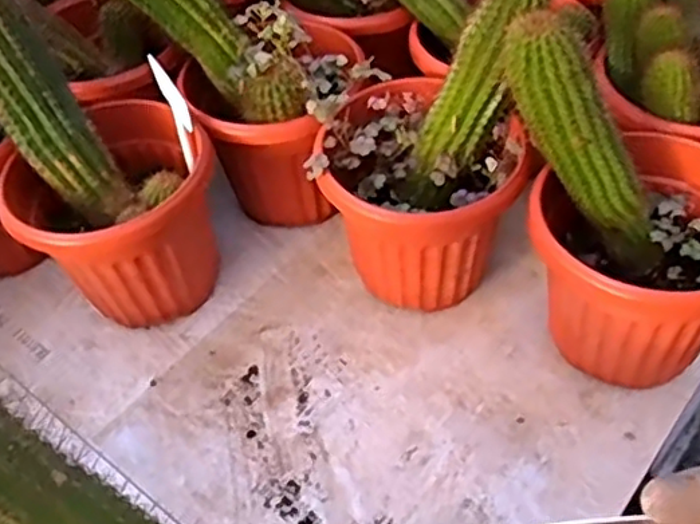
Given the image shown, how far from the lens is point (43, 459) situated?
362 millimetres

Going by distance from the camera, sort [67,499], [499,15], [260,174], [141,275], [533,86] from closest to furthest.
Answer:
[67,499], [533,86], [499,15], [141,275], [260,174]

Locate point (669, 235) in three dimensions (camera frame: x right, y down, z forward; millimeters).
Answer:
(267, -22, 632)

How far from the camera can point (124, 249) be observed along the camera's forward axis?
669 millimetres

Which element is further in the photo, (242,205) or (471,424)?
(242,205)

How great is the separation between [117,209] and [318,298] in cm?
21.1

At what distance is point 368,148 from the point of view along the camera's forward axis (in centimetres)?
68.6

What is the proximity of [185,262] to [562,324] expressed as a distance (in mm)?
346

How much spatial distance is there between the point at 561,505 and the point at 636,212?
0.243 meters

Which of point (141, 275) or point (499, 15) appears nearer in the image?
point (499, 15)

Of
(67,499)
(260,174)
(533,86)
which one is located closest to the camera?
(67,499)

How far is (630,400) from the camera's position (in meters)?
0.670

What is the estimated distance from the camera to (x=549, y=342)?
714mm

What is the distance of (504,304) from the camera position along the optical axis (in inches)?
30.07

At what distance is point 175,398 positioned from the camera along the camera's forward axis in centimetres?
72.2

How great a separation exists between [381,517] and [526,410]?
0.518ft

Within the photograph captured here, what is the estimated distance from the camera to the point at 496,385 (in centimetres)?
69.4

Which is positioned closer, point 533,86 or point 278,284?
point 533,86

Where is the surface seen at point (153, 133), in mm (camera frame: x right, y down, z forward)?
(-200, -131, 794)

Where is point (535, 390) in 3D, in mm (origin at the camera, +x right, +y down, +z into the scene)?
(166, 115, 684)

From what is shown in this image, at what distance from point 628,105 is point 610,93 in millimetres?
20

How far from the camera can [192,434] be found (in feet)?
2.283

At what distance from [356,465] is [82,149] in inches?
14.66
